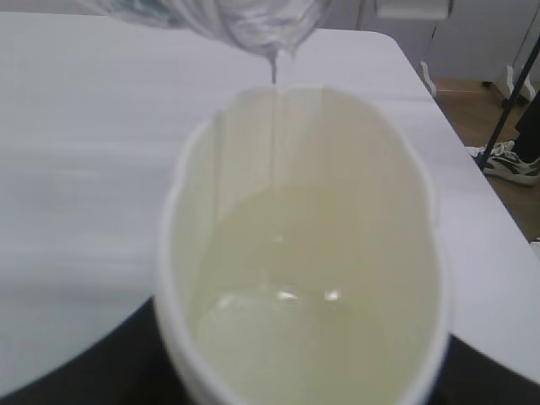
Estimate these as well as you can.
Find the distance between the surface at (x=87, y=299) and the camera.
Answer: 7.4 in.
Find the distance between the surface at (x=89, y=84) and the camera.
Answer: 13.4 in.
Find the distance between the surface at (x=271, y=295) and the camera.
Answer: 7.3 in.
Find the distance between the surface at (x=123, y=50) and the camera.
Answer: 15.5 in.
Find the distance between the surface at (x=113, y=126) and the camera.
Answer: 11.6 in.
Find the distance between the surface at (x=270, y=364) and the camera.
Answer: 6.4 in.
